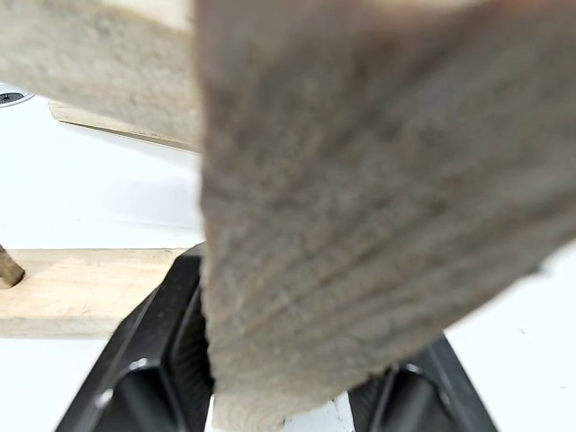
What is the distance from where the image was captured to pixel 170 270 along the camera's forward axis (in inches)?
2.56

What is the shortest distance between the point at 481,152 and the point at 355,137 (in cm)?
1.8

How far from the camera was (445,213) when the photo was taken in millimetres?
43

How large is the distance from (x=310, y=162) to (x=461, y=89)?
0.02 metres

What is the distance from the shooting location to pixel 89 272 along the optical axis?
0.377ft

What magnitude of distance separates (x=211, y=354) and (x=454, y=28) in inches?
2.80

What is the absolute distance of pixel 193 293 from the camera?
6.0 centimetres

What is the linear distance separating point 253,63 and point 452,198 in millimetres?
35

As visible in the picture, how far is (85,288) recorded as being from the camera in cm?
11.0

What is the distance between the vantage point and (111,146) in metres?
0.25

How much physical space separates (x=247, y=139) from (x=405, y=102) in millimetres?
23

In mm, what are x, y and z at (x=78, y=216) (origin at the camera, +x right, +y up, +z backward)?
(-144, 9, -188)

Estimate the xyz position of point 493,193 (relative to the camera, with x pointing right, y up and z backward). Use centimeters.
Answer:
(3.1, 0.6, -4.1)

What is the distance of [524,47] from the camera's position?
0.03 metres

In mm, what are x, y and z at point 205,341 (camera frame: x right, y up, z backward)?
(-18, -25, -61)

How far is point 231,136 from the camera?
0.04 metres

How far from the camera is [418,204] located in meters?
0.04
